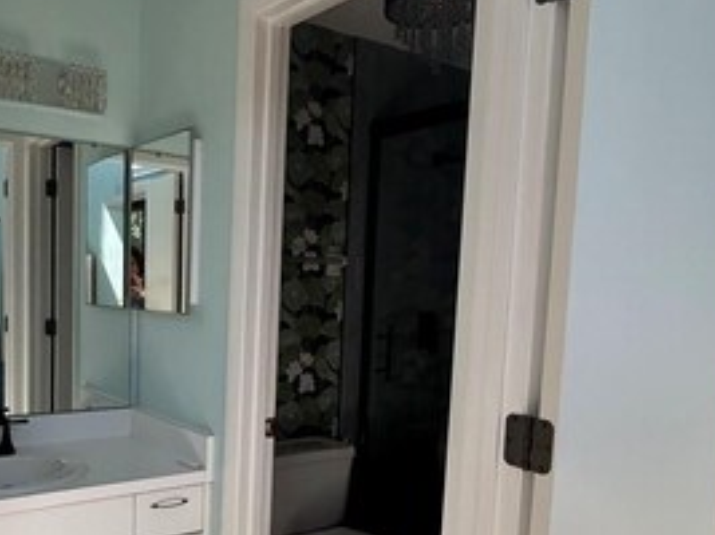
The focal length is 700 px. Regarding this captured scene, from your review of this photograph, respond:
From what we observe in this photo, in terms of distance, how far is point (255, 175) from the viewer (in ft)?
6.36

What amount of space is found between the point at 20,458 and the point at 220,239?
933 mm

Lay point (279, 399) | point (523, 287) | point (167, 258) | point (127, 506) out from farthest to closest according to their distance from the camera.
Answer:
point (279, 399) > point (167, 258) > point (127, 506) > point (523, 287)

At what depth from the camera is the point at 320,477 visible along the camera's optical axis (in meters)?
2.80

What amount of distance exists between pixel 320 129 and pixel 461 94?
690 mm

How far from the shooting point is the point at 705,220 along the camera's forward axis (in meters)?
1.45

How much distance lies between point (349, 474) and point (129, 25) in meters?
1.94

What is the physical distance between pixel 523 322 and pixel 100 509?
125 centimetres

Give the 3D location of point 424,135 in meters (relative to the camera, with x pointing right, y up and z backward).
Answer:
(0.26, 0.57, -3.37)

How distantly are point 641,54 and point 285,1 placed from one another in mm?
926

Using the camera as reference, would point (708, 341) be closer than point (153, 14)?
Yes

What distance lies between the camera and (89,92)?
2307 mm

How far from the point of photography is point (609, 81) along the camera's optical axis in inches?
48.5

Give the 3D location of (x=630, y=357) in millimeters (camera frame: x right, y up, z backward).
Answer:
(453, -166, -1300)

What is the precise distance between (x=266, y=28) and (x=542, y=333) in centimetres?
119

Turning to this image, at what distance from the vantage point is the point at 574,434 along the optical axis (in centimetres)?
119

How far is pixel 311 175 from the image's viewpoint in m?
3.12

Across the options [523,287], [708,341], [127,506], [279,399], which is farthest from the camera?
[279,399]

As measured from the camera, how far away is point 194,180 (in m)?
2.15

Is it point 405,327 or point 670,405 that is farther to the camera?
point 405,327

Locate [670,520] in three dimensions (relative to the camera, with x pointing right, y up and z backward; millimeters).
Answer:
(584, -497, -1421)

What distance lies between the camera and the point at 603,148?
1.23 metres

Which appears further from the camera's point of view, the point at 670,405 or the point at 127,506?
the point at 127,506
